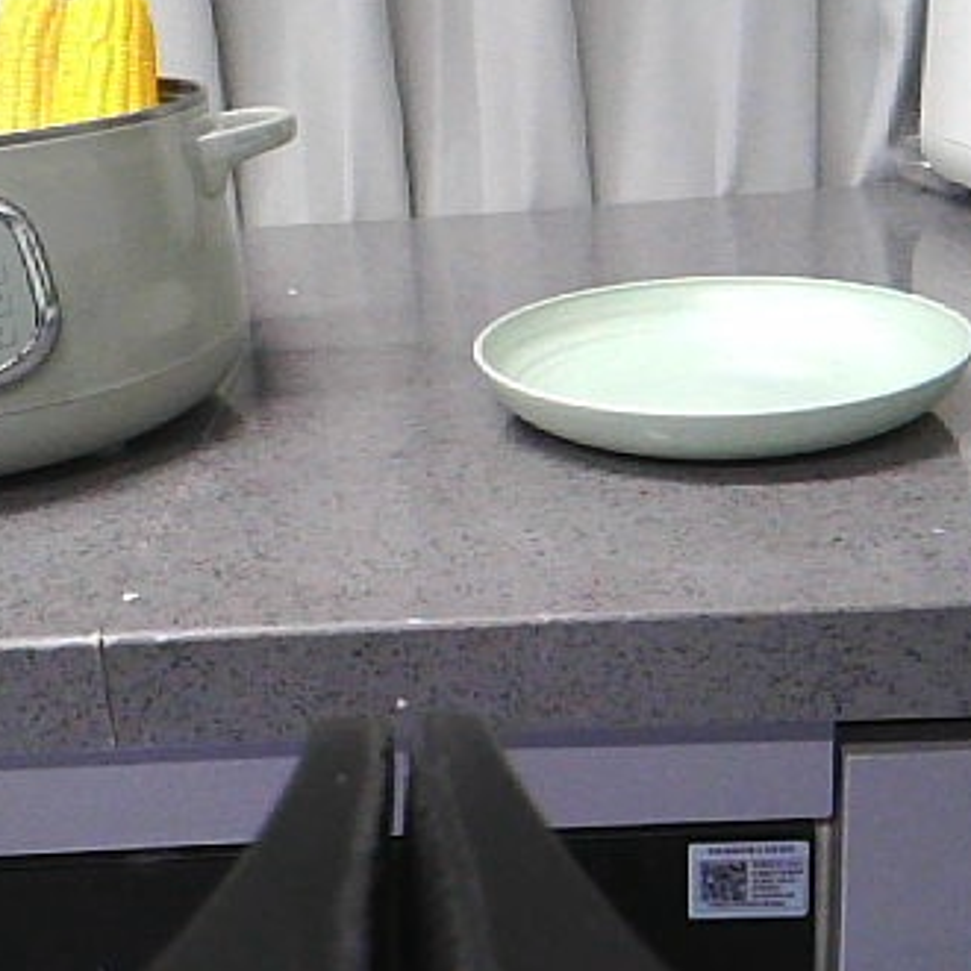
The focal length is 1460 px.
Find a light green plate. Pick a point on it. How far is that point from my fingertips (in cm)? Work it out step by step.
Where the fingertips would meet: at (404, 827), depth ≈ 12.0 cm
Light green plate: at (701, 366), depth ≈ 63.0 cm
Ahead = object depth − fingertip depth = 63.0 − 12.0 = 51.0 cm
Right of the fingertips ≈ 12.8 cm
Down from the fingertips ≈ -7.2 cm
Distance = √(ahead² + right² + down²) = √(51.0² + 12.8² + (-7.2)²) = 53.1 cm
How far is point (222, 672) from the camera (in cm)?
45.8
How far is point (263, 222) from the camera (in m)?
1.054
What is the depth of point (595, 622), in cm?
44.0
